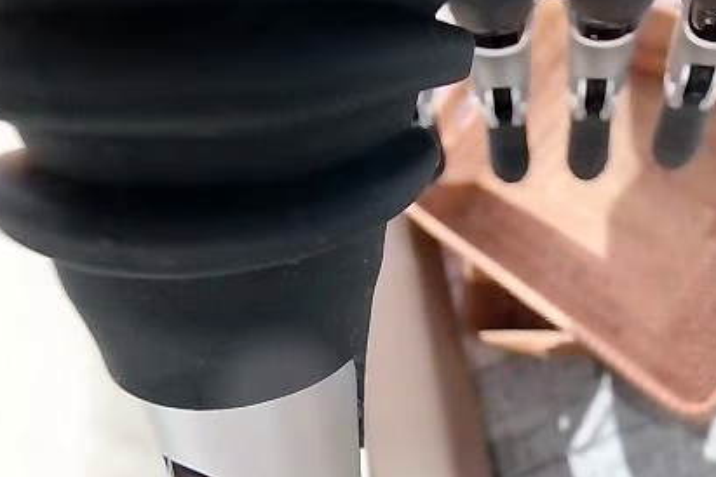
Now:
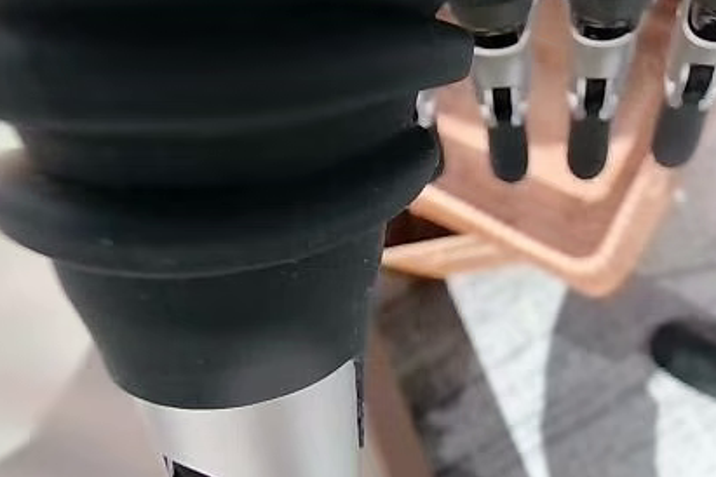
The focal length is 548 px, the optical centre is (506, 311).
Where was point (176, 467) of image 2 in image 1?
on the gripper
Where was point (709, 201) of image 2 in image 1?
out of view
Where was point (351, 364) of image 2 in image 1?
on the gripper
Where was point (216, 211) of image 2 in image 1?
on the gripper
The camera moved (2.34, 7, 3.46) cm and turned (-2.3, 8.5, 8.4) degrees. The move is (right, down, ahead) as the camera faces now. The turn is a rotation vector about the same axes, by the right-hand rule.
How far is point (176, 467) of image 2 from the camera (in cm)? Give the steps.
Match in image 1: it moves with the camera, so can't triangulate
Estimated depth ≈ 7.0 cm
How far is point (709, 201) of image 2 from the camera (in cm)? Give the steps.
Match in image 1: out of view, so can't triangulate
Estimated depth ≈ 61.1 cm
